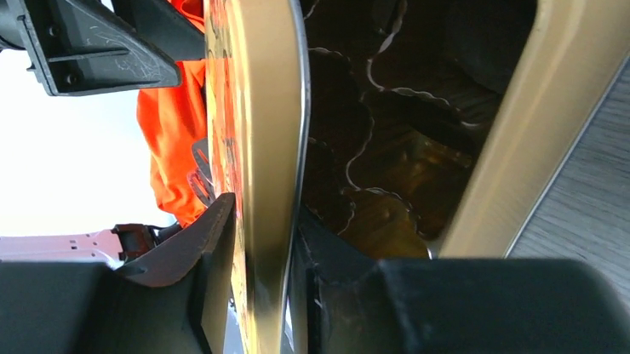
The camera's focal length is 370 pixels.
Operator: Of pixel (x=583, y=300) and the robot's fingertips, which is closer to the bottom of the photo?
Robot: Pixel (x=583, y=300) is closer to the bottom edge than the robot's fingertips.
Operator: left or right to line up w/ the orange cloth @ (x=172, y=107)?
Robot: Relative to the gripper, the orange cloth is on the left.
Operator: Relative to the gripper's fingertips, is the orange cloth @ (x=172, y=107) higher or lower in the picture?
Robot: In the picture, the orange cloth @ (x=172, y=107) appears higher than the gripper's fingertips.
